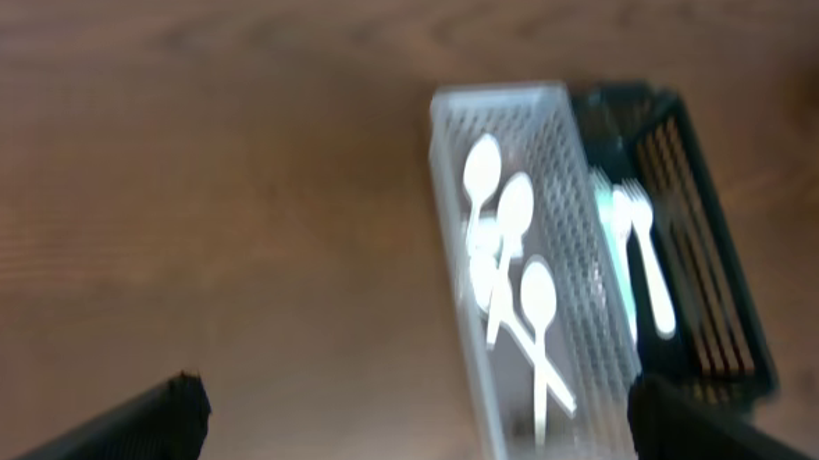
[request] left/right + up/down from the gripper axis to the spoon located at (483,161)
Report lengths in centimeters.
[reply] Move 7.3cm right and 6.3cm down.
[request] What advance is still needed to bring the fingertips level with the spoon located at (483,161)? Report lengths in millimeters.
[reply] I'd say 393mm.
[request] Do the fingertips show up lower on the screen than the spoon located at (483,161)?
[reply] Yes.
